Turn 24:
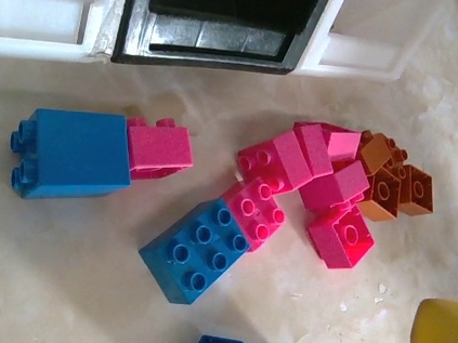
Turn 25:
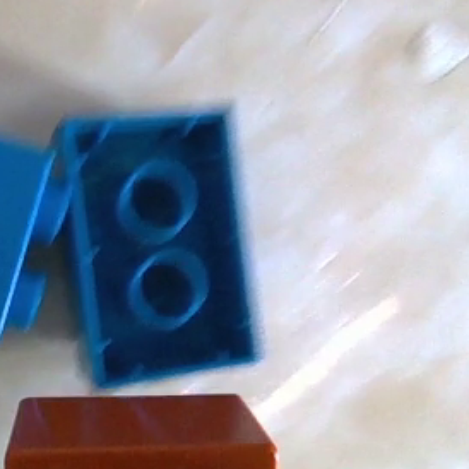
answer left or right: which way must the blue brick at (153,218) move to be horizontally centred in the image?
right
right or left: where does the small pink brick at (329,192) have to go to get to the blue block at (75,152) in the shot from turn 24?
left
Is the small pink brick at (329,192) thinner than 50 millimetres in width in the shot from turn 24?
yes
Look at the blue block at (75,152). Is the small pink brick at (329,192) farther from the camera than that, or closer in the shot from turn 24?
farther
